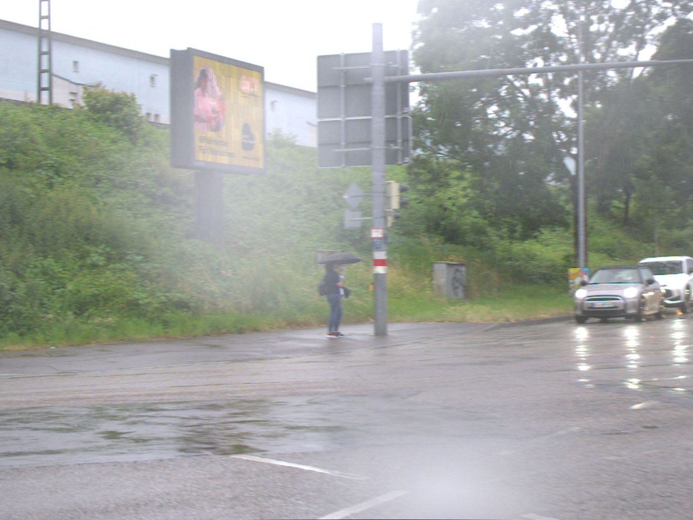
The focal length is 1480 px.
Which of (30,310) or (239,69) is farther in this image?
(239,69)

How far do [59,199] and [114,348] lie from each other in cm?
489

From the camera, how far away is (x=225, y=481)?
30.7ft

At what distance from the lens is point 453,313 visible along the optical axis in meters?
35.8

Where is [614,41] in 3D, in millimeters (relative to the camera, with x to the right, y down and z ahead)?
(9240, -7476, 51038)

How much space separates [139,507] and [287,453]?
2104mm

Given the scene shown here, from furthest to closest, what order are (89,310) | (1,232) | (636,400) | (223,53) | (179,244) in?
(223,53), (179,244), (1,232), (89,310), (636,400)

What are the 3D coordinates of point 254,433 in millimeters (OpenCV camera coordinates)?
(-709, 1339, 11512)

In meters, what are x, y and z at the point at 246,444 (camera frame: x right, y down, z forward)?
(-0.73, 1.34, 10.89)

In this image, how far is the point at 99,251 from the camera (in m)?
31.1

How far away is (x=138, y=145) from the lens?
41.6 metres

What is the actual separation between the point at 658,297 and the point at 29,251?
1575cm

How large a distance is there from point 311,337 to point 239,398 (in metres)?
13.7

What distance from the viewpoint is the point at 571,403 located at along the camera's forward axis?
13500 millimetres

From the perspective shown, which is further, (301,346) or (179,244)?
(179,244)

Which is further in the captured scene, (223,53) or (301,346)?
(223,53)

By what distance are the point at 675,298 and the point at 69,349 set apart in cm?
2051

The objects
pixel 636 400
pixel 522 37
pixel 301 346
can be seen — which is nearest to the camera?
pixel 636 400

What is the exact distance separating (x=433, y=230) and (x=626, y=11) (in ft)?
38.7

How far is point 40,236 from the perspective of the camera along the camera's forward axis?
1190 inches

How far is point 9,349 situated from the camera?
2649 cm

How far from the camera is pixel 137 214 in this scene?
32.0 meters

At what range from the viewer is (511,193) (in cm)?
4877
